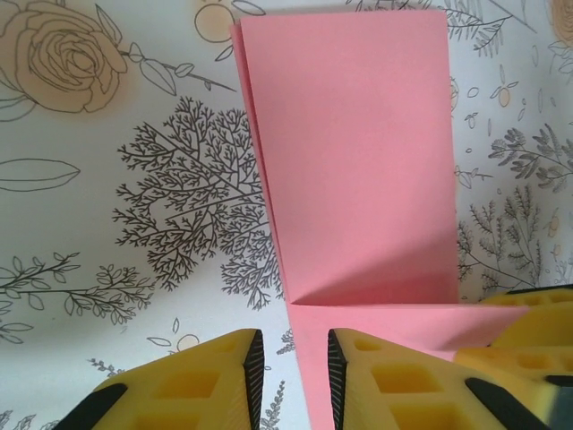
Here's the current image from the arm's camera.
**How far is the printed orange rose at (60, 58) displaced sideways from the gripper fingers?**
61 mm to the left

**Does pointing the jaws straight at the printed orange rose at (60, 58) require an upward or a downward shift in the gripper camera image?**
up

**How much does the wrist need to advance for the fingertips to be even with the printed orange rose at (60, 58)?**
27 mm

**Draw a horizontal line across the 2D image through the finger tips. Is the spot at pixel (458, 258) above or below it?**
above

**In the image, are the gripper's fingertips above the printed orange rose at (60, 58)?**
no

